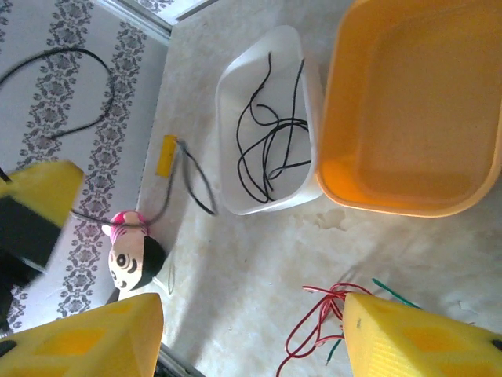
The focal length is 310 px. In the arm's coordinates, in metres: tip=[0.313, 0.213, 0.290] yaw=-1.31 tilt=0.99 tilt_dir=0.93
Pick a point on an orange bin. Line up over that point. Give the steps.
Orange bin: pixel (410, 137)
Spot straight below the gripper: (454, 285)
Gap right in the image ≈ -0.015 m
Gap up in the image ≈ 0.155 m
Image right, in the arm's axes = (cos(yaw), sin(yaw)) = (cos(-1.31), sin(-1.31)) = (0.258, -0.966)
Image up, in the arm's axes = (-sin(yaw), cos(yaw)) = (0.966, 0.258)
Move = gap right * image right + gap up * image up = -0.015 * (0.258, -0.966) + 0.155 * (0.966, 0.258) = (0.146, 0.054) m
Goal = tip + move = (0.313, 0.213) + (0.146, 0.054) = (0.459, 0.267) m
Length of the move = sqrt(0.146^2 + 0.054^2) = 0.156 m
Lined up to begin with (within 0.02 m)? 0.156 >= 0.02, so no
